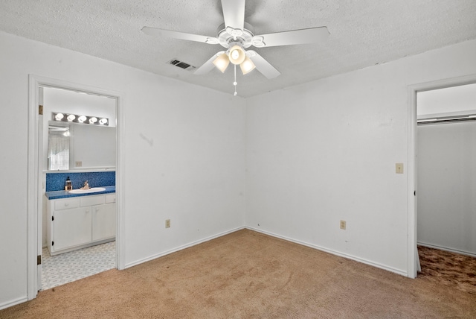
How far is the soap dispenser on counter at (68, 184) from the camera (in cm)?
362.1
